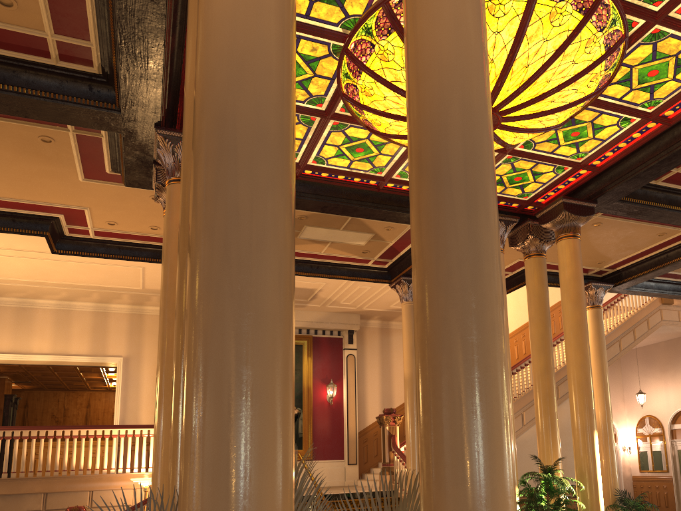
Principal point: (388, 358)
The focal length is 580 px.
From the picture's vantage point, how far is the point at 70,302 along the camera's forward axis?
1426cm

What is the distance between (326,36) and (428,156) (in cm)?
410

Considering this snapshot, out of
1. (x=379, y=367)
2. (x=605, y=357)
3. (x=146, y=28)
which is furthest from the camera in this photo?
(x=379, y=367)

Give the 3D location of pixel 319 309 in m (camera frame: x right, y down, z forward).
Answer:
(-1.84, -1.35, 15.82)

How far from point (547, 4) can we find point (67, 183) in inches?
268

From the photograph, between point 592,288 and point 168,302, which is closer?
point 168,302

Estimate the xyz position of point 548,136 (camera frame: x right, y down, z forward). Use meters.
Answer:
(2.06, -2.88, 7.49)

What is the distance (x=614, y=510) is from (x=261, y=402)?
1207cm

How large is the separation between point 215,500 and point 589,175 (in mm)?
8290

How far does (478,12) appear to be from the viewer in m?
2.35

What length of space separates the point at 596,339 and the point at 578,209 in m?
4.88

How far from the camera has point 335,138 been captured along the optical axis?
289 inches

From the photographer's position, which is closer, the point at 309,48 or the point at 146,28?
the point at 146,28

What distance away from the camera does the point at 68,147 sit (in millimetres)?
7350

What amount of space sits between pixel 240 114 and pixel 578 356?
7351 mm

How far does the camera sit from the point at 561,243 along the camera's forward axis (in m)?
8.78

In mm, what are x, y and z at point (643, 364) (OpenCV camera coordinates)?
(8842, 219, 19853)

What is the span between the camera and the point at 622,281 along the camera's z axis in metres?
13.1

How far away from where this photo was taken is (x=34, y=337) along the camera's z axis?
1387 centimetres

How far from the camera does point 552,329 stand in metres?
19.9

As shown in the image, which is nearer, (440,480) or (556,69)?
(440,480)

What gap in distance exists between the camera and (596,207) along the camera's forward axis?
29.7ft

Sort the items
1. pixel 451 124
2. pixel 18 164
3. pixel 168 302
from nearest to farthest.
pixel 451 124 → pixel 168 302 → pixel 18 164
